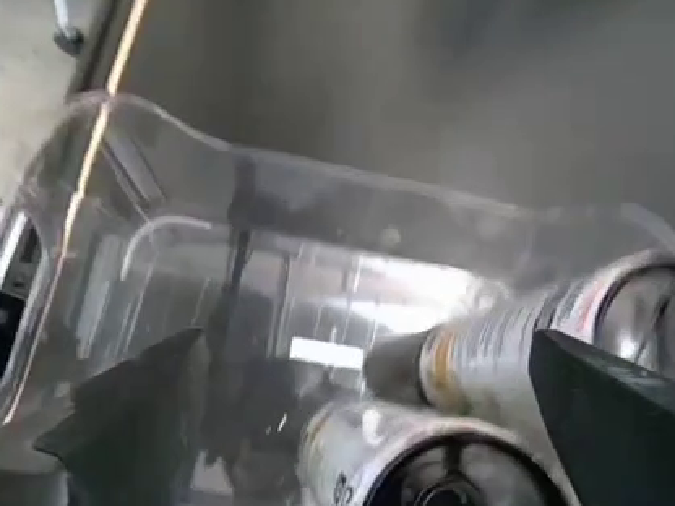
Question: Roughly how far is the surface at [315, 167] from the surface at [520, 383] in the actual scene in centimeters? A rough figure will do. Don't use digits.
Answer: nineteen centimetres

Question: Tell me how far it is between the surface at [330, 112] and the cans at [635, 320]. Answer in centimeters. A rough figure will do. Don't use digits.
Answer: twenty-two centimetres

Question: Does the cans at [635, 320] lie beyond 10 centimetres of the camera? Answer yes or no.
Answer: yes

